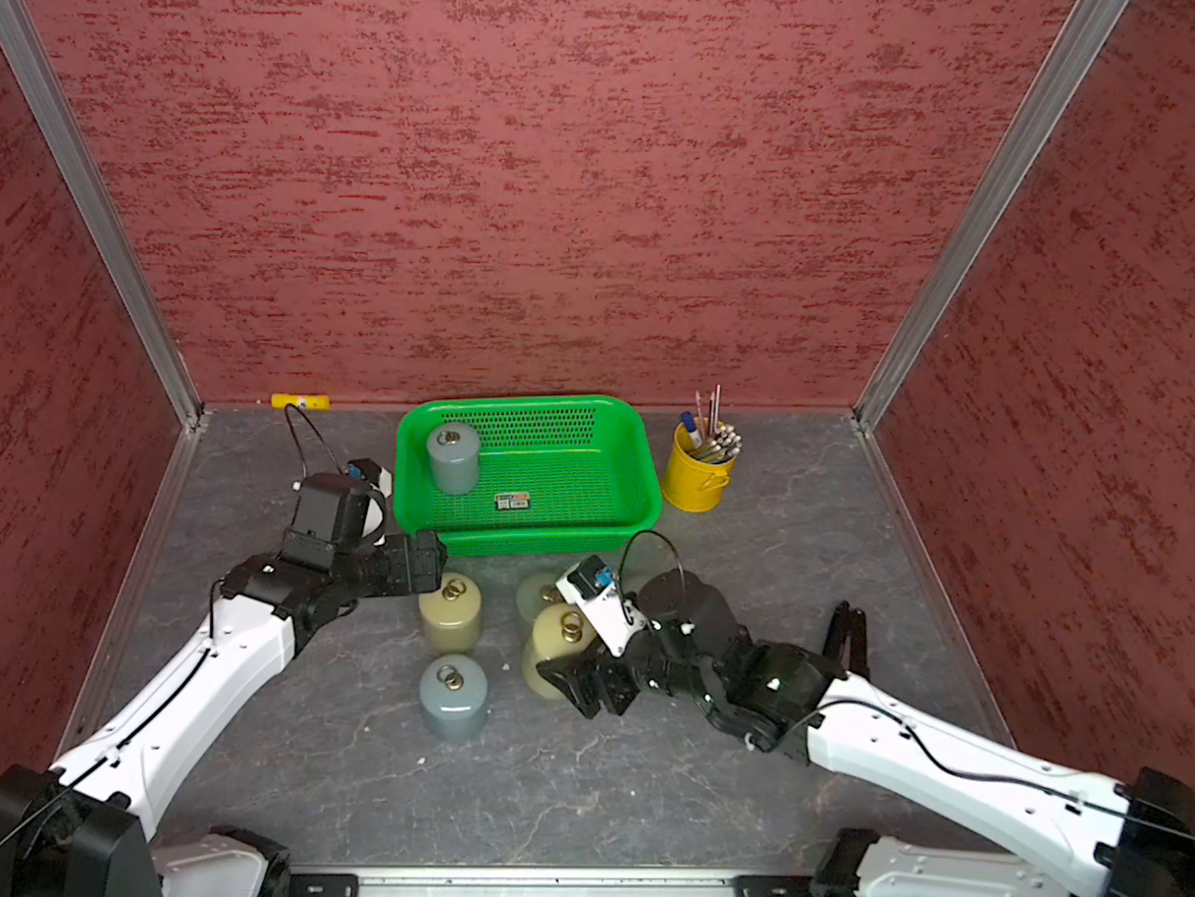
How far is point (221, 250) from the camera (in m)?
1.033
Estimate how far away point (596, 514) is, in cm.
109.0
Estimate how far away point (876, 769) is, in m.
0.515
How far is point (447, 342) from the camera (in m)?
1.167
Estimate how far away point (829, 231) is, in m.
1.007
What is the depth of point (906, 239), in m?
1.022
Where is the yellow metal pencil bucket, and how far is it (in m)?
(695, 484), 1.048 m
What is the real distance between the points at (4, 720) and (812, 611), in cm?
102.1
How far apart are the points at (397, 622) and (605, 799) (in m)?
0.349
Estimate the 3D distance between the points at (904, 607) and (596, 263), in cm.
65.9
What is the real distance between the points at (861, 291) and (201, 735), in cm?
107.2
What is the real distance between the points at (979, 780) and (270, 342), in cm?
107.0
